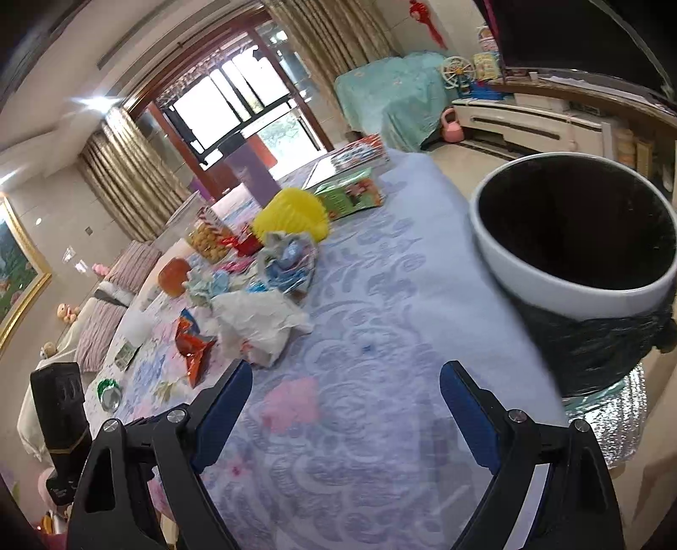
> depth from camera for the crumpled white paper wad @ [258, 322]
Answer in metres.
approx. 0.18 metres
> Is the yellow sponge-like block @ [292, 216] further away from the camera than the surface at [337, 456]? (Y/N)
Y
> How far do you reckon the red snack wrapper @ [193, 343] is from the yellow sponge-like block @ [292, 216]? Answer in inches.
approx. 7 inches
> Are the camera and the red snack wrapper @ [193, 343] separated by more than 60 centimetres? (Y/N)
N
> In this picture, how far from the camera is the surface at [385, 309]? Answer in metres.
approx. 0.19 metres
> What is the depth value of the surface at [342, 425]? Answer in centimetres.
approx. 14 centimetres
